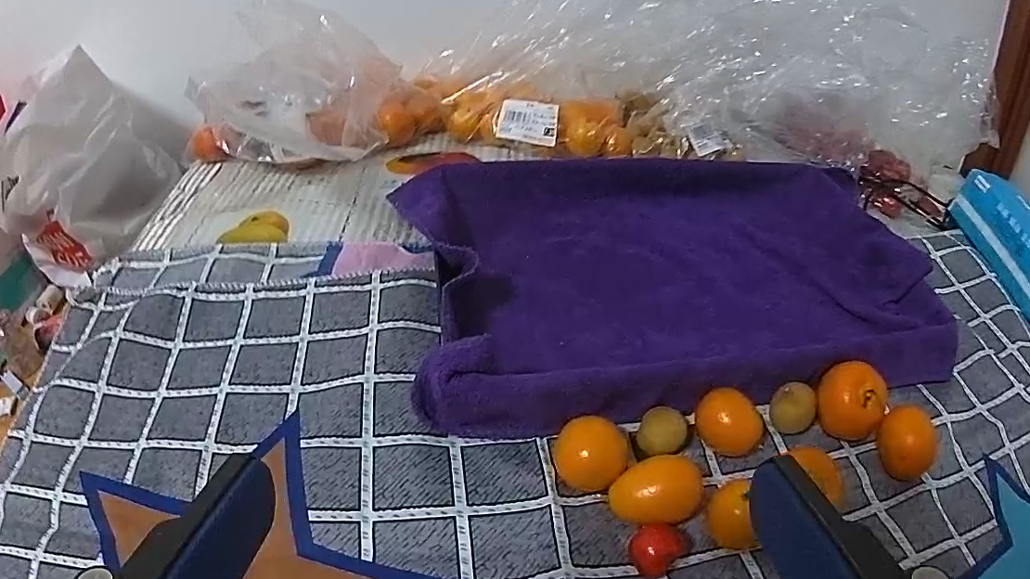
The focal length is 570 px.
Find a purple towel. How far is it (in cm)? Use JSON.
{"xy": [598, 286], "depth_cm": 35.7}
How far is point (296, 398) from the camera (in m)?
0.284
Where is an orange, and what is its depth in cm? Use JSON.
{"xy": [727, 420], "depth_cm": 25.7}
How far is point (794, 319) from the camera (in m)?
0.340
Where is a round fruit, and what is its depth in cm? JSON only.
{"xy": [593, 449], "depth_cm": 24.2}
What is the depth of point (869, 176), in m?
0.467
